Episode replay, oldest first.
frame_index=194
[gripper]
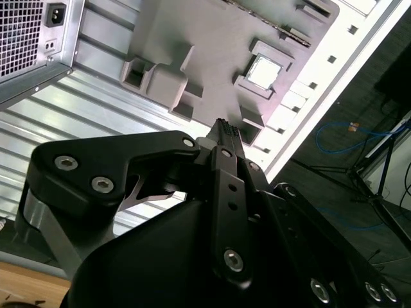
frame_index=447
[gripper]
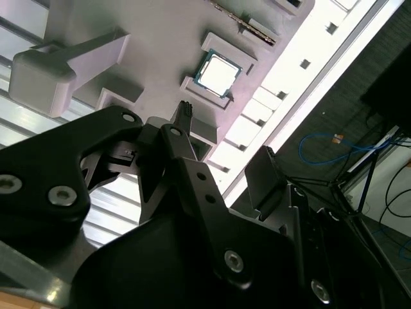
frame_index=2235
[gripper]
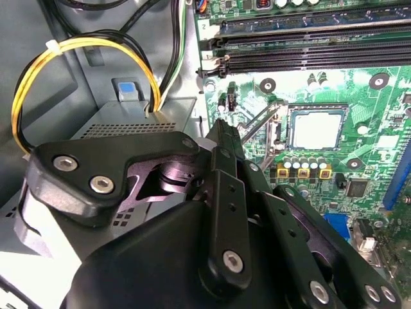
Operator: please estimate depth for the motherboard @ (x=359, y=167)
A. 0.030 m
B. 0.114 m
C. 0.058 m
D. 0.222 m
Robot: D. 0.222 m
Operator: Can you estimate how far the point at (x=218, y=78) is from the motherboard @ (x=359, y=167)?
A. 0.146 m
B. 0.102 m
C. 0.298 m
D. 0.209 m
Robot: A. 0.146 m
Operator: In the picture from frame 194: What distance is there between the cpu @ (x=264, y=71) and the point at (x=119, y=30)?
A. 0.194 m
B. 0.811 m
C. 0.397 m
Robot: A. 0.194 m
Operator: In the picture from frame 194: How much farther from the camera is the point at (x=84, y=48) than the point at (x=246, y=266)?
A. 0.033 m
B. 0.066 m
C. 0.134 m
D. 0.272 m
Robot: D. 0.272 m
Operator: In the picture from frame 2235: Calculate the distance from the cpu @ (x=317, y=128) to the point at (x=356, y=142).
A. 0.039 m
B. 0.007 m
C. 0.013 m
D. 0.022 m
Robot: A. 0.039 m
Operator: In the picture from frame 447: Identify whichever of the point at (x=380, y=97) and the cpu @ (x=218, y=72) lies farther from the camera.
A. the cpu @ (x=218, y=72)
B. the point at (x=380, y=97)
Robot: B. the point at (x=380, y=97)
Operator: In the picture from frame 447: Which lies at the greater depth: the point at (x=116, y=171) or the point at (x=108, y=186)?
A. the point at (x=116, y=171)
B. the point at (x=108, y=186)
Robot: B. the point at (x=108, y=186)
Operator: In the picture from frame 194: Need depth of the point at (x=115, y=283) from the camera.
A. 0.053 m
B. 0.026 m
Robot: A. 0.053 m
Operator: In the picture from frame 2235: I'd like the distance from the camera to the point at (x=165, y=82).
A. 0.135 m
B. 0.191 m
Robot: B. 0.191 m
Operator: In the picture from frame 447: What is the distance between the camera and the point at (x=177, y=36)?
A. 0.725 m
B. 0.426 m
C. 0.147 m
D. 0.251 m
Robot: D. 0.251 m
